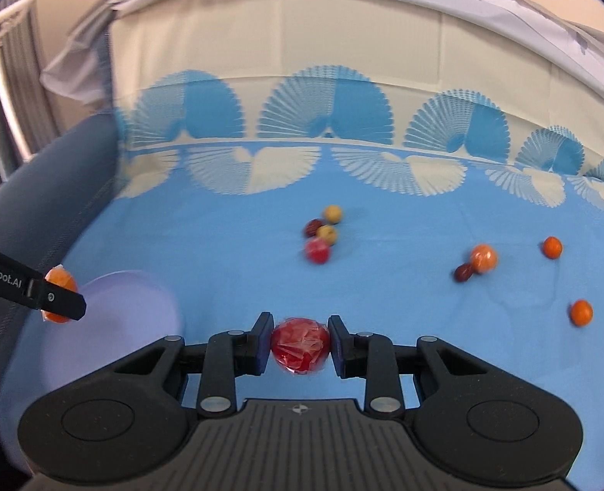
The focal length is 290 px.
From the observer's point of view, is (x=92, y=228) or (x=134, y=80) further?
(x=134, y=80)

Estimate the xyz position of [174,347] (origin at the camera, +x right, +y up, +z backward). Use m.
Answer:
(-0.041, -0.032, -0.082)

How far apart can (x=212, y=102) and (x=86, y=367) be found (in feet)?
1.728

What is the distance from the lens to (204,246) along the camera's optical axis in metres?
0.400

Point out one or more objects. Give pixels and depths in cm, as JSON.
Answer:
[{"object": "plate", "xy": [142, 303], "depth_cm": 31.2}, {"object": "plastic-wrapped red fruit", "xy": [301, 344], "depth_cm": 12.2}]

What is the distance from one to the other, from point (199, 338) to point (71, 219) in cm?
35.9

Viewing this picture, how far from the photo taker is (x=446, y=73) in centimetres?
46.5

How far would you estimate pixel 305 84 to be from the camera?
1.666ft

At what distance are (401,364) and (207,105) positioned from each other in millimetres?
600

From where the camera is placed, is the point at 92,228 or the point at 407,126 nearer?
the point at 92,228

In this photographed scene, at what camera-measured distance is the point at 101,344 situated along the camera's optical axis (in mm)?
271

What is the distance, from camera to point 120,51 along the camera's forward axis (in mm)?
453

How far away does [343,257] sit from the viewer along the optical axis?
36.9cm

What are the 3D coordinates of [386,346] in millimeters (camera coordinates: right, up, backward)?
(28, -33, -87)

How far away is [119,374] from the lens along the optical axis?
0.061m

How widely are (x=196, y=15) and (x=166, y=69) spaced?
13.5 cm

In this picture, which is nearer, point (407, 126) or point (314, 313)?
point (314, 313)

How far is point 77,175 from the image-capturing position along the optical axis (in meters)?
0.411
